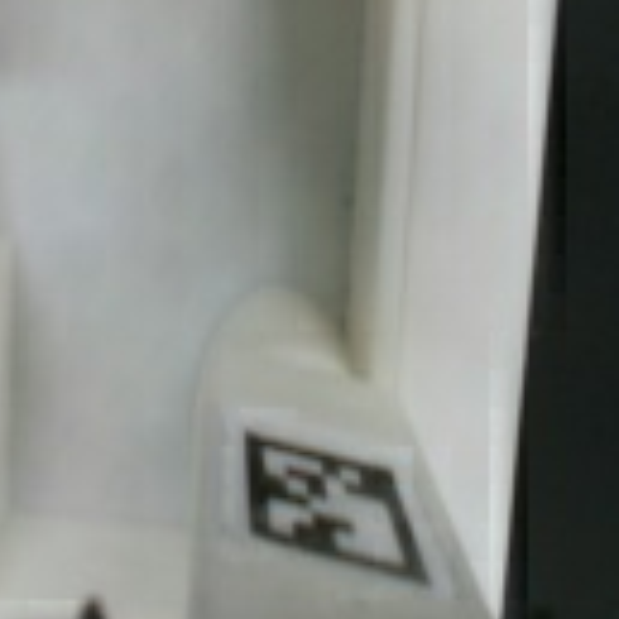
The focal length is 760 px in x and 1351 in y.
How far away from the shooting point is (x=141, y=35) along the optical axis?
0.14 meters

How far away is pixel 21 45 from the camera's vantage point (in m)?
0.14

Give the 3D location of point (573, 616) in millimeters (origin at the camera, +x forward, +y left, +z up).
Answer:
(165, -56, -36)

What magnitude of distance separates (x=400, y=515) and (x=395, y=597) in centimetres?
1.5

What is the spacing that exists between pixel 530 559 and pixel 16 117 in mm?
114

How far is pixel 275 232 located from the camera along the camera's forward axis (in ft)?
0.48

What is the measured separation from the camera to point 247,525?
0.09 m

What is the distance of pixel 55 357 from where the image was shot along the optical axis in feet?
0.47

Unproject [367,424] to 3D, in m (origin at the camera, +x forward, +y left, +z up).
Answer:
(0.115, -0.009, -0.010)

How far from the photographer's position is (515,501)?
160 millimetres

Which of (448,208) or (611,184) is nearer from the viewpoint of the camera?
(448,208)

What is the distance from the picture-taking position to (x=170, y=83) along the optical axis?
0.14 metres

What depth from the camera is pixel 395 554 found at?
89 millimetres

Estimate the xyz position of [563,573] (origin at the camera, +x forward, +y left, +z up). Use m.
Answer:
(0.163, -0.053, -0.031)

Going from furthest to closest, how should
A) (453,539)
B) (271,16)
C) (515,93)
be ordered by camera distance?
(271,16), (515,93), (453,539)

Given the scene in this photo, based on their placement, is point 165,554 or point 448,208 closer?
point 448,208

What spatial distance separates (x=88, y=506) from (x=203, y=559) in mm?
75

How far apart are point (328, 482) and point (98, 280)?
63mm

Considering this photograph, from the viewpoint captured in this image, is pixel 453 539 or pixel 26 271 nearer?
pixel 453 539

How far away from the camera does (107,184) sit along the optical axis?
14.0 centimetres

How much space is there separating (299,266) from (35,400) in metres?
0.05

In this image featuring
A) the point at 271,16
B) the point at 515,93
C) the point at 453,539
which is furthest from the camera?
the point at 271,16

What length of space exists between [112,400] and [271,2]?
2.07 inches
